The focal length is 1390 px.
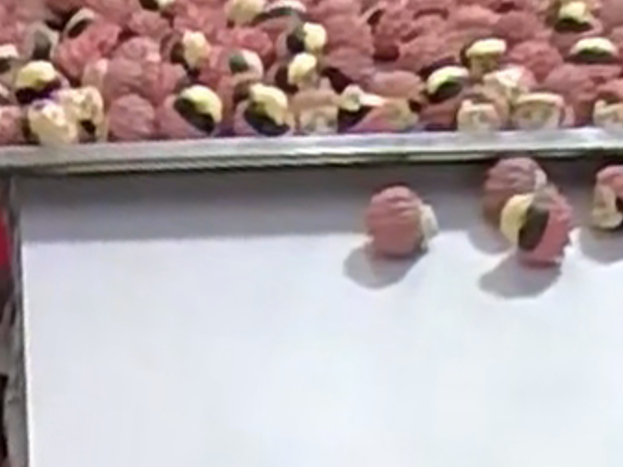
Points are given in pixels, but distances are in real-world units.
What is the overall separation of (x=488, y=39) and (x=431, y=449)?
19.0 cm

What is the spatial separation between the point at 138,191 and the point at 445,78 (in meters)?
0.112

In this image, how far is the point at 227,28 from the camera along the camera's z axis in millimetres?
534

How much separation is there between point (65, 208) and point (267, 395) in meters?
0.112

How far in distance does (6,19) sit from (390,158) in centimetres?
17.9

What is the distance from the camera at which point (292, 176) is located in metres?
0.463

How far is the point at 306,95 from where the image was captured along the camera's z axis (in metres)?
0.492

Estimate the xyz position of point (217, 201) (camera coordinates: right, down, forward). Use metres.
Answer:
(-0.031, -0.011, 0.463)

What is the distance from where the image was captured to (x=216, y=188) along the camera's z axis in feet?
1.528

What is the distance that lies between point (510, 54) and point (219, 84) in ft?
0.341

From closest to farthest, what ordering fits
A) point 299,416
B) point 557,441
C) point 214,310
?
point 557,441 → point 299,416 → point 214,310

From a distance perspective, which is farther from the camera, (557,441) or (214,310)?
(214,310)

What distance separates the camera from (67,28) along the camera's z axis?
1.773 ft

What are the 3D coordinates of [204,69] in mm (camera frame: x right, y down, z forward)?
(-38, -59, 501)

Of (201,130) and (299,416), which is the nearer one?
(299,416)

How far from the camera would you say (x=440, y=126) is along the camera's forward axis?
463mm

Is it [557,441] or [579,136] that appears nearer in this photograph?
[557,441]

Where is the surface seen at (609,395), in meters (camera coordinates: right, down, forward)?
(0.079, 0.043, 0.365)

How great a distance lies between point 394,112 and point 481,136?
0.037 metres

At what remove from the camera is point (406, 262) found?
16.77 inches

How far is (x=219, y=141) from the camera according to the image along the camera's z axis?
464mm

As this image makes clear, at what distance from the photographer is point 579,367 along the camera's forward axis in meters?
0.378

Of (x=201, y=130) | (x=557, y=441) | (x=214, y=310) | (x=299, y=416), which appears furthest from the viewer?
(x=201, y=130)
